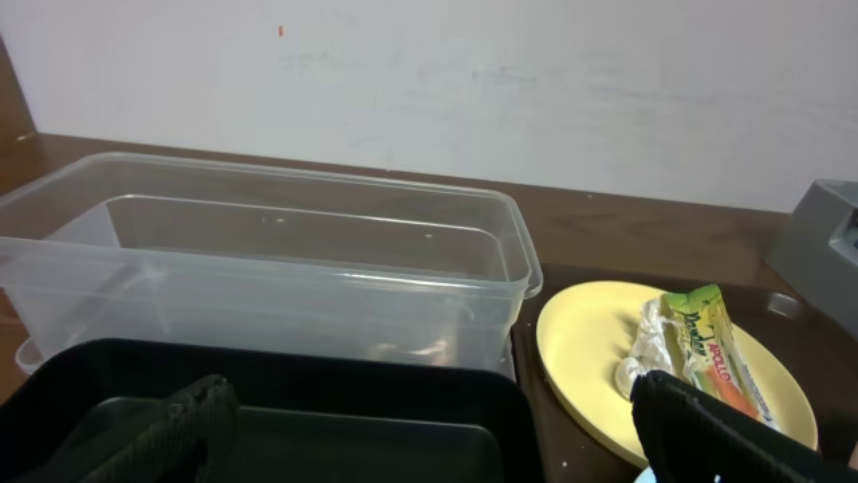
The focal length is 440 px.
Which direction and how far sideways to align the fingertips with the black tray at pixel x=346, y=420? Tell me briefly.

I'd say 53 mm to the left.

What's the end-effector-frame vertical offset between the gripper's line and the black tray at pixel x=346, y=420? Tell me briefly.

It's 145 mm down.

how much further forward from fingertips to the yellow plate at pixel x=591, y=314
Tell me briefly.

237 mm forward.

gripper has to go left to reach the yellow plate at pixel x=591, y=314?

no

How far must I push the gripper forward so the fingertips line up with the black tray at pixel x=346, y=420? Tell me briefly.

122 mm more.

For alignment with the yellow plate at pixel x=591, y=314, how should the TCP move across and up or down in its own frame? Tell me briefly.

Shift 137 mm to the right and 147 mm down.

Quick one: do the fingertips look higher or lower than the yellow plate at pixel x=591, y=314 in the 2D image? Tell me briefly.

The fingertips are lower in the 2D image.

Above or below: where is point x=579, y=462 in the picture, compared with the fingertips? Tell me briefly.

Point x=579, y=462 appears below the fingertips in the picture.

